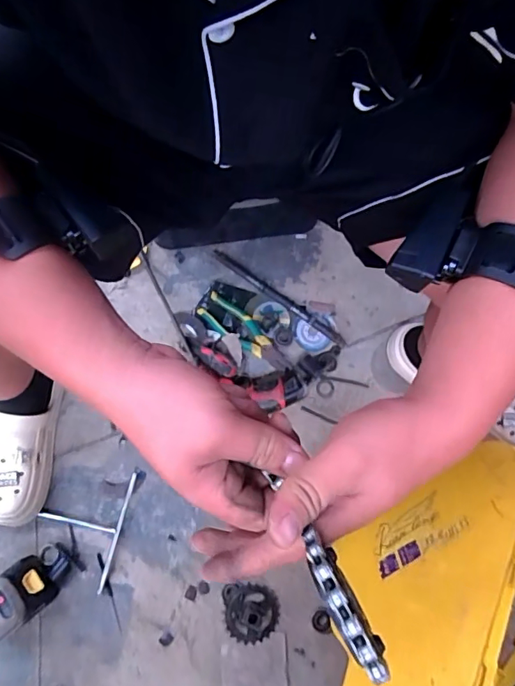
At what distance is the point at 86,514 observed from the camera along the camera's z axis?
32.24 inches

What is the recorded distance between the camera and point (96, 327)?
280 millimetres

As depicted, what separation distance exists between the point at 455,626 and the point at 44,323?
538 millimetres

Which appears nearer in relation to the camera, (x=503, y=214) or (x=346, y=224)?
(x=503, y=214)

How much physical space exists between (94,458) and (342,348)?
18.97 inches

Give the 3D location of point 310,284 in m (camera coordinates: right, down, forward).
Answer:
(0.101, -0.111, 0.931)

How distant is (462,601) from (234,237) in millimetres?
676

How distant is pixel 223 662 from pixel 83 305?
2.379 ft

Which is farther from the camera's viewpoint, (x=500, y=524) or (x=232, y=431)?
(x=500, y=524)

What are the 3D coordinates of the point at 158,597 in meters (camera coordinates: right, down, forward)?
(-0.161, 0.410, 0.795)

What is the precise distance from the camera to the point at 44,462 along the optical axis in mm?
809

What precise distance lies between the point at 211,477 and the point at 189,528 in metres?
0.61

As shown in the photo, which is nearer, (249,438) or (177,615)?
(249,438)

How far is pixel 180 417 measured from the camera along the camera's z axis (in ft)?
0.86

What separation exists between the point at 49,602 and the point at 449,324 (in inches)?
29.82

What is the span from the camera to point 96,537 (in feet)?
2.66

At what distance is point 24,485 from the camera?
0.76 m

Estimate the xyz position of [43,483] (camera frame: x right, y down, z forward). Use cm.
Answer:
(-35.6, 23.2, 80.5)

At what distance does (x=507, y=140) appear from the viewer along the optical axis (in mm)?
344

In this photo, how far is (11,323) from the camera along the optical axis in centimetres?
27.3

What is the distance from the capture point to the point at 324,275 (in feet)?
3.08

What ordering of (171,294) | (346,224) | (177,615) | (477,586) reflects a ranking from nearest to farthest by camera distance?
(346,224)
(477,586)
(177,615)
(171,294)

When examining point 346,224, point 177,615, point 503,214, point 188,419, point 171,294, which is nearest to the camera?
point 188,419
